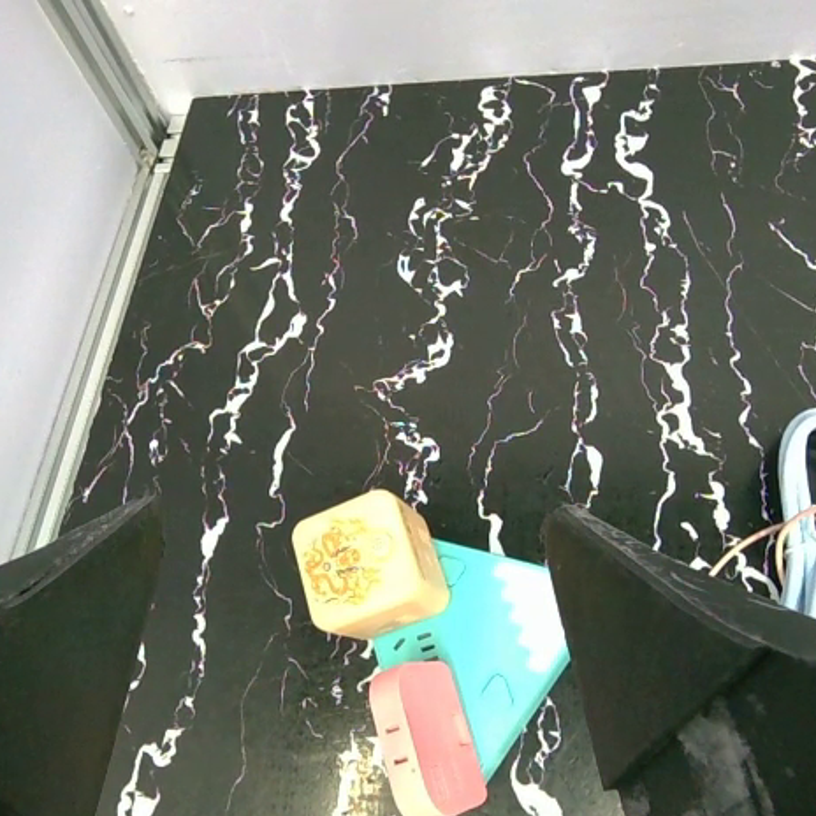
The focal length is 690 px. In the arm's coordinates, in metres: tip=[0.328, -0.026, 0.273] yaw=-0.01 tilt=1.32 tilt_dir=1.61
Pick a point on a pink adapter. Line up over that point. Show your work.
Pink adapter: pixel (433, 765)
Where the gripper would land: (436, 657)
Offset right in the image ≈ 0.000 m
Offset up in the image ≈ -0.050 m
Image right, in the arm's axes = (cos(yaw), sin(yaw)) = (cos(-0.01), sin(-0.01)) = (1.000, -0.010)
Image up, in the arm's axes = (-sin(yaw), cos(yaw)) = (0.010, 1.000)
Move = offset right · image right + offset up · image up = 0.000 · (1.000, -0.010) + (-0.050) · (0.010, 1.000) = (-0.001, -0.050) m
Goal = tip + move = (0.328, -0.026) + (-0.001, -0.050) = (0.327, -0.076) m
Length of the move = √((-0.001)² + (-0.050)²) = 0.050 m
Lined up before moving (within 0.02 m)? 0.050 ≥ 0.02, so no
